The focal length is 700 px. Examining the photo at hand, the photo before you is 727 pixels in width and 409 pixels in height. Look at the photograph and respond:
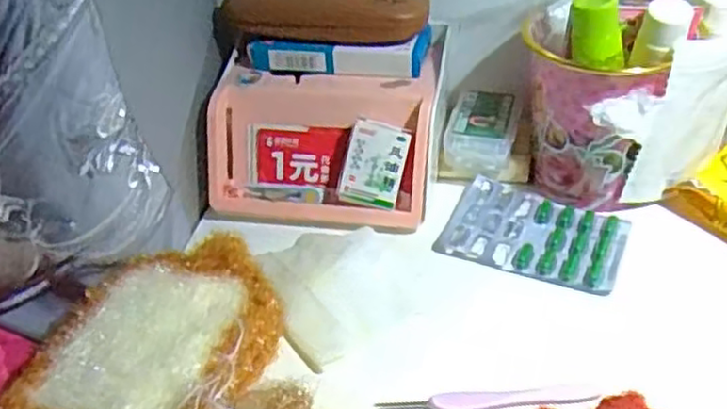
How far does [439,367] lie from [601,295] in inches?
4.67

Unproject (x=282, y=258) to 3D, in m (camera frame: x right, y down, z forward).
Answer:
(-0.057, 0.038, 0.490)

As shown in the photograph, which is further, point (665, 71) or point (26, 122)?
point (665, 71)

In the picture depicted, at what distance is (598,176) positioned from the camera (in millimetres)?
499

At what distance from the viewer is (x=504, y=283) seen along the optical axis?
46.9cm

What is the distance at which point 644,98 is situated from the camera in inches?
17.59

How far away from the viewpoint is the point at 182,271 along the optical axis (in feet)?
1.417

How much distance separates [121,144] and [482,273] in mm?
246

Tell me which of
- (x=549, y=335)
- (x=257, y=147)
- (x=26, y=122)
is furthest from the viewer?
(x=257, y=147)

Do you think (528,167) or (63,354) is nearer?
(63,354)

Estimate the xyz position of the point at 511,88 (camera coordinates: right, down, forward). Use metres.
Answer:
(0.122, -0.096, 0.579)

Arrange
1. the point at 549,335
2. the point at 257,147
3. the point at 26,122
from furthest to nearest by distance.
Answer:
1. the point at 257,147
2. the point at 549,335
3. the point at 26,122

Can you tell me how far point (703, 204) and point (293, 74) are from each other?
1.030 feet

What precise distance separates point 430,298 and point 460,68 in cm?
21.9

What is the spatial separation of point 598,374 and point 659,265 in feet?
0.333

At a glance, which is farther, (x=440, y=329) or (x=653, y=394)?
(x=440, y=329)

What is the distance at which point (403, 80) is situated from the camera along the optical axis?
53.1cm

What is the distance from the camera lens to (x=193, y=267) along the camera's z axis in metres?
0.433

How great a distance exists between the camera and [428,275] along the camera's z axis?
1.547 ft

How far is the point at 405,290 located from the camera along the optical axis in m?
0.457

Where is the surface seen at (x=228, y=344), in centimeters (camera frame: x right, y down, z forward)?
(-7.3, 7.5, 37.9)

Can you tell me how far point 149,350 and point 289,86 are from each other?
0.238 meters

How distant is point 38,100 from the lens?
0.371m
